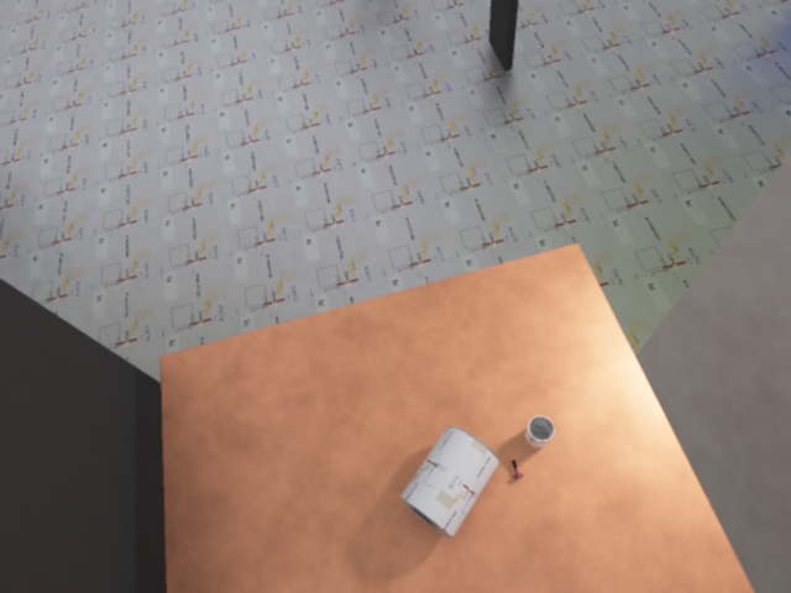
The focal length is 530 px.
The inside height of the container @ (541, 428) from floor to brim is 37 mm.
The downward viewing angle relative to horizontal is 61 degrees.
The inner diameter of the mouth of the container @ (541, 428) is 29 mm.
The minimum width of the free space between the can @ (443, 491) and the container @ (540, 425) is 49 mm.
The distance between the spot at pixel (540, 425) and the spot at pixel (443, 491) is 170 mm.
